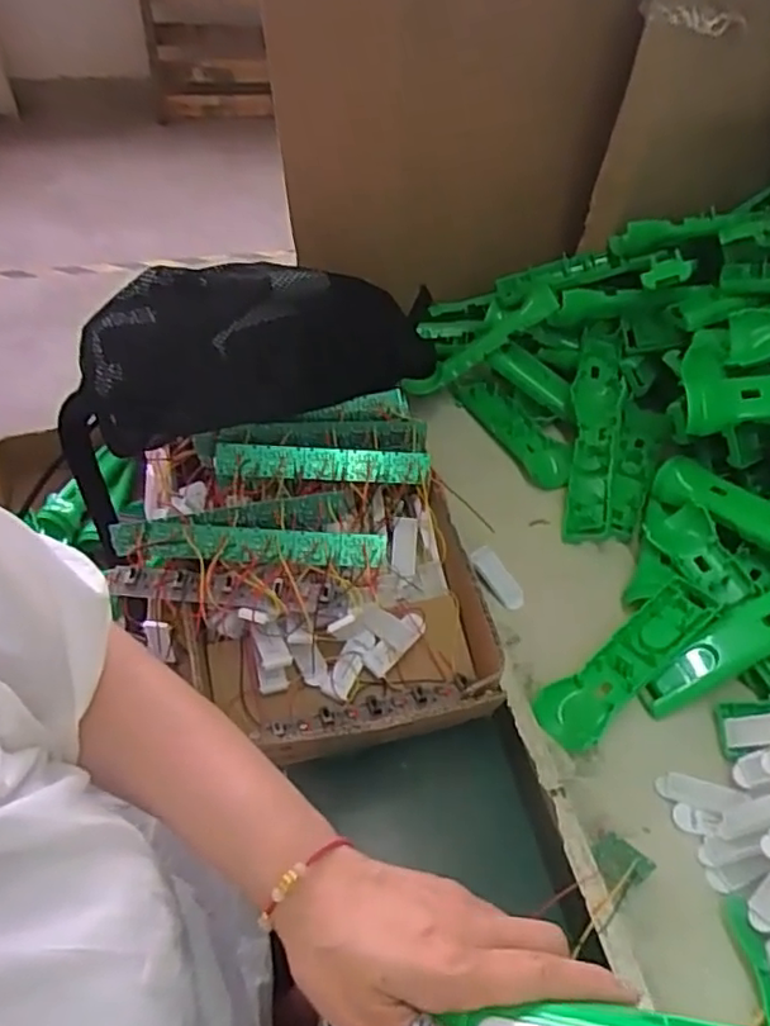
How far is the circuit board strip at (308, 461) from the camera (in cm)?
57.4
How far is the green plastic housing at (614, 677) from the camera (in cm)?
55.7
